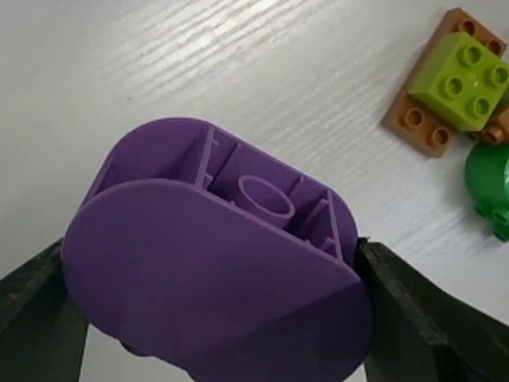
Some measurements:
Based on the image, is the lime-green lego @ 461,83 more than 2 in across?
No.
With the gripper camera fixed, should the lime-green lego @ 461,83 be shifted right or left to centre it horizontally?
left
